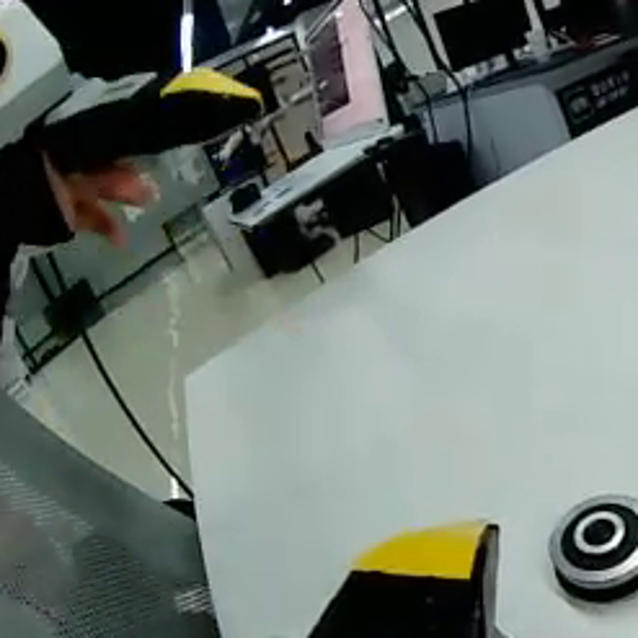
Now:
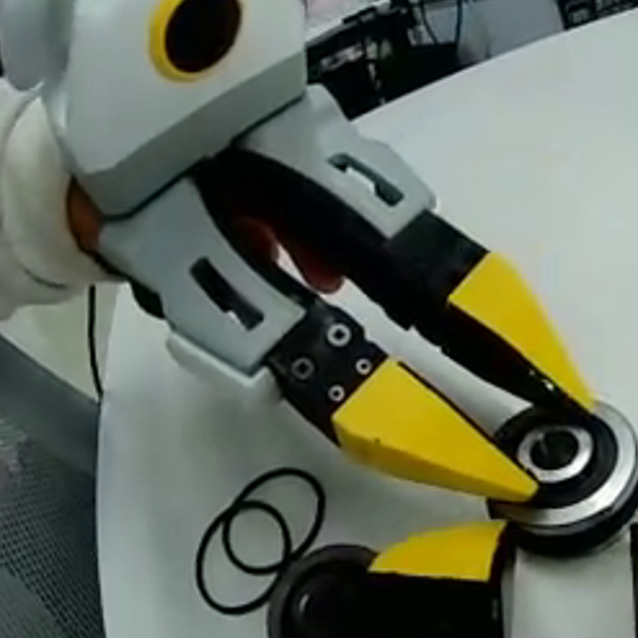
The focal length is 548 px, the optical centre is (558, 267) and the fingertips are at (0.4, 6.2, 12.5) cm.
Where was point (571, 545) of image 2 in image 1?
[606, 595]
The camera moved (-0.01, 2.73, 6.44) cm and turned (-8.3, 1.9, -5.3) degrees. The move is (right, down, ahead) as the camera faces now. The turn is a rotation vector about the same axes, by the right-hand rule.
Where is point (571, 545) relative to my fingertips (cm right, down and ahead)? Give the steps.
Match in image 1: (606, 595)
Lens distortion: too large to triangulate
Depth ≈ 12.3 cm
Right of the camera ≈ 0.3 cm
Down from the camera ≈ 6.9 cm
Offset = (right, down, depth) - fingertips = (0.3, 6.9, 12.3) - (0.4, 6.2, 12.5) = (-0.1, 0.7, -0.2) cm
Between the fingers? yes
